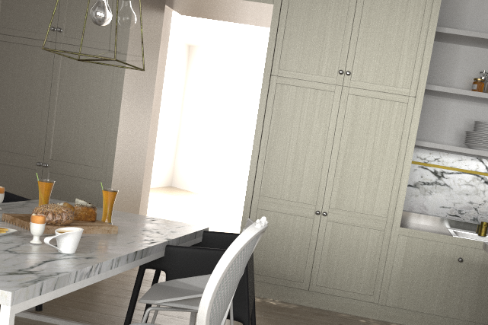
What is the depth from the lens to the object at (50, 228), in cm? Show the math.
Opposite edges: (4, 220), (117, 231)
True span across the line of sight ≈ 46.2 cm
Apparent span = √((117 - 4)² + (231 - 220)²) = 114 px
Focal length ≈ 680 px
Depth = focal length × true span / apparent span = 680 × 46.2 / 114 = 275.6 cm
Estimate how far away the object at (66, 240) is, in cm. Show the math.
Opposite edges: (43, 239), (80, 239)
True span across the line of sight ≈ 12.1 cm
Apparent span = 80 - 43 = 37 px
Depth = focal length × true span / apparent span = 680 × 12.1 / 37 = 222.4 cm
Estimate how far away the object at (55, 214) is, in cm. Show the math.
Opposite edges: (32, 212), (74, 216)
True span across the line of sight ≈ 16.2 cm
Apparent span = √((74 - 32)² + (216 - 212)²) = 42 px
Depth = focal length × true span / apparent span = 680 × 16.2 / 42 = 262.3 cm
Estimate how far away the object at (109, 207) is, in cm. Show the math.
Opposite edges: (110, 189), (103, 222)
True span across the line of sight ≈ 14.5 cm
Apparent span = √((110 - 103)² + (222 - 189)²) = 34 px
Depth = focal length × true span / apparent span = 680 × 14.5 / 34 = 290.0 cm
